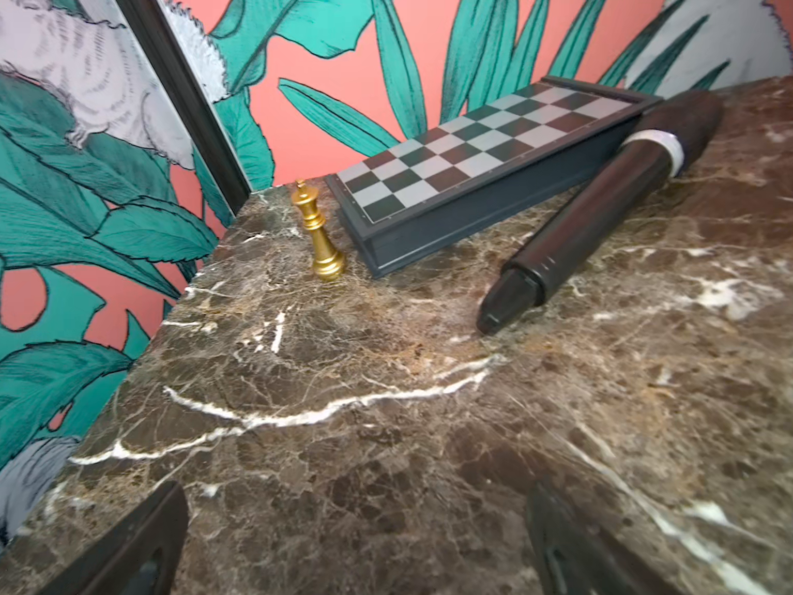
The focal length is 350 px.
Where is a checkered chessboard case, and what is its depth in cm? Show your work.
Location: (524, 147)
Edge pixels: (347, 229), (645, 94)
Apparent size = sqrt((645 - 347)^2 + (229 - 94)^2) = 327 px
True size ≈ 25.5 cm
Depth = focal length * true size / apparent size = 350 * 25.5 / 327 = 27.3 cm
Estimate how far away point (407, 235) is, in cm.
26.4
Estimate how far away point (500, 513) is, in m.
0.147
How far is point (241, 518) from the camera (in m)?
0.180
